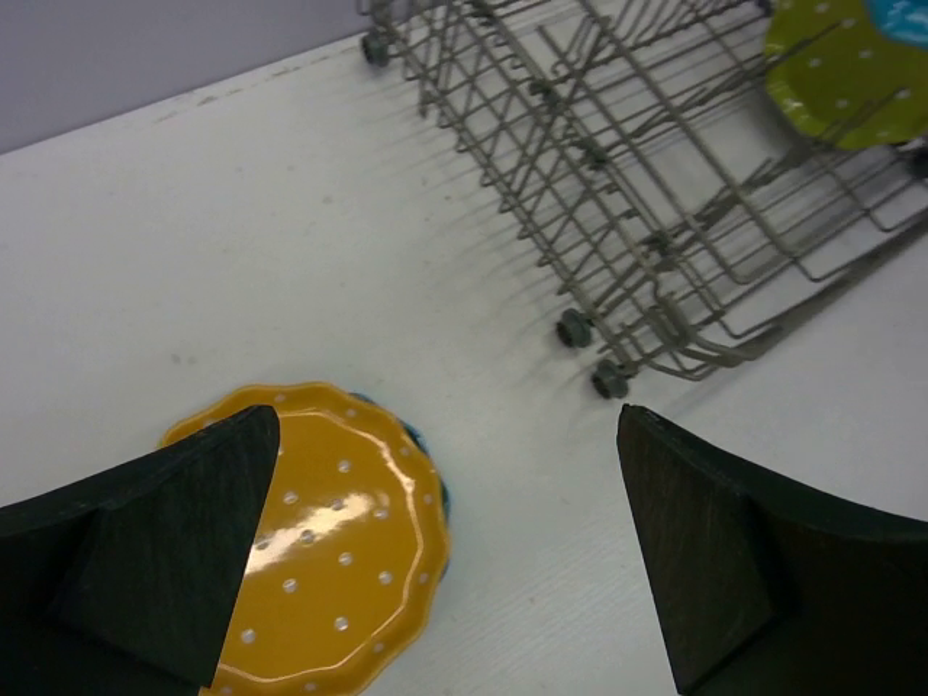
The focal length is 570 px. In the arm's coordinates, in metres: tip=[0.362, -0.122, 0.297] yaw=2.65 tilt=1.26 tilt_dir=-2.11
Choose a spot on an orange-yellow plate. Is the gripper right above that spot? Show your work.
Orange-yellow plate: at (353, 544)
Spot straight below the gripper: (412, 512)
Offset right in the image: about -0.037 m
Offset up in the image: about -0.021 m
Image right, in the arm's axes = (cos(yaw), sin(yaw)) = (cos(2.65), sin(2.65)) = (-0.882, 0.472)
Image up, in the arm's axes = (-sin(yaw), cos(yaw)) = (-0.472, -0.882)
Move = offset right * image right + offset up * image up = -0.037 * (-0.882, 0.472) + (-0.021) * (-0.472, -0.882) = (0.043, 0.001) m
Goal = tip + move = (0.362, -0.122) + (0.043, 0.001) = (0.405, -0.121) m
Distance to move = sqrt(0.043^2 + 0.001^2) = 0.043 m
Lined up (within 0.02 m)? 0.043 >= 0.02, so no
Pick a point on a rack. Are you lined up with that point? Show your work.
Rack: at (672, 228)
Spot straight below the gripper: (412, 512)
Offset right in the image: about 0.234 m
Offset up in the image: about 0.259 m
Image right, in the arm's axes = (cos(yaw), sin(yaw)) = (cos(2.65), sin(2.65)) = (-0.882, 0.472)
Image up, in the arm's axes = (-sin(yaw), cos(yaw)) = (-0.472, -0.882)
Move = offset right * image right + offset up * image up = 0.234 * (-0.882, 0.472) + 0.259 * (-0.472, -0.882) = (-0.329, -0.118) m
Goal = tip + move = (0.362, -0.122) + (-0.329, -0.118) = (0.033, -0.240) m
Distance to move = sqrt((-0.329)^2 + (-0.118)^2) = 0.350 m
Lined up (within 0.02 m)? 0.350 >= 0.02, so no
